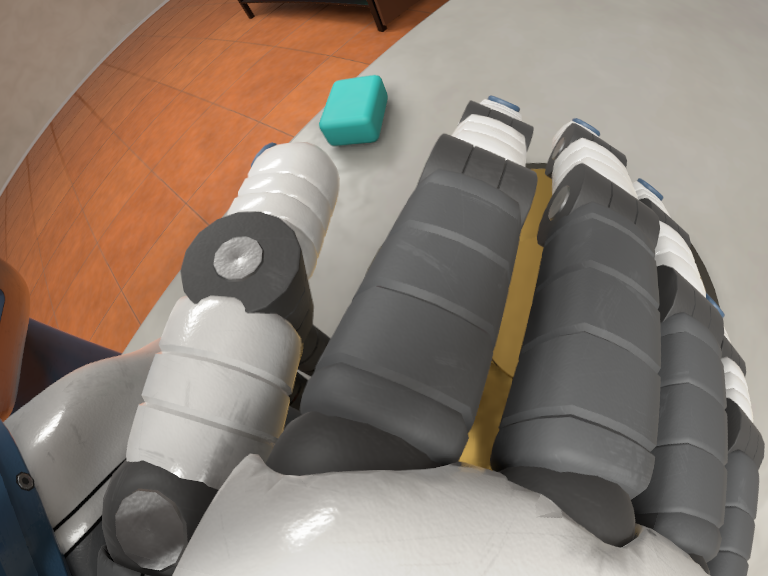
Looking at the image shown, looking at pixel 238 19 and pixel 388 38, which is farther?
pixel 238 19

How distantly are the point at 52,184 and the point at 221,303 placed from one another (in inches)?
175.00

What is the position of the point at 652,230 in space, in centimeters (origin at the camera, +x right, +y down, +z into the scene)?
(6.1, -1.3, 7.3)

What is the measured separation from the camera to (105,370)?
72 mm

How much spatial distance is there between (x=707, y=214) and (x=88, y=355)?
1.299 m

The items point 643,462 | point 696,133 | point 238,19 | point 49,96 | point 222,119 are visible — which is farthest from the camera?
point 49,96

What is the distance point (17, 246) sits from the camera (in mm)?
2671

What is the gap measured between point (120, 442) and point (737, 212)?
1.463 feet

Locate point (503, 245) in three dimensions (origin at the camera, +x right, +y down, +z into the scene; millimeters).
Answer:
(20, -7, 61)

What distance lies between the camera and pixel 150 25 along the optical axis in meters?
3.925

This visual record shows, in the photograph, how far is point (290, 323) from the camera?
0.075 m

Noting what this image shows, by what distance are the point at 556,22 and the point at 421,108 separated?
0.252 meters

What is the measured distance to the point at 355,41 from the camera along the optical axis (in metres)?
2.014

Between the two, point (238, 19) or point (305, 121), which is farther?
point (238, 19)

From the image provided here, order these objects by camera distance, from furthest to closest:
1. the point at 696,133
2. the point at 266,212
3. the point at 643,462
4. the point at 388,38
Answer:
the point at 388,38 → the point at 696,133 → the point at 266,212 → the point at 643,462

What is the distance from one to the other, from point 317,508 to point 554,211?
80mm

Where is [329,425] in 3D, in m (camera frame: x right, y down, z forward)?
(-0.006, 0.016, 0.042)

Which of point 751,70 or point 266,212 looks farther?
point 751,70

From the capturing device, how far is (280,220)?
0.240 feet

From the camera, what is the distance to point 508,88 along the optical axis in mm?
378

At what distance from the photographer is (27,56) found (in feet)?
10.593

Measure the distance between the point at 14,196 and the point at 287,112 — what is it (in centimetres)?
457.7

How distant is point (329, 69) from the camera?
195.6cm
